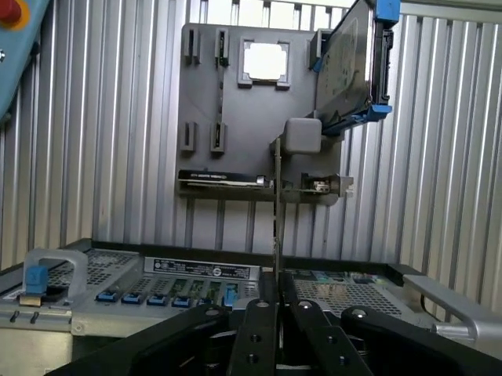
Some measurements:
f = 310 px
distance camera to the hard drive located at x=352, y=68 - 0.272 metres
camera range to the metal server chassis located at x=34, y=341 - 0.227 metres
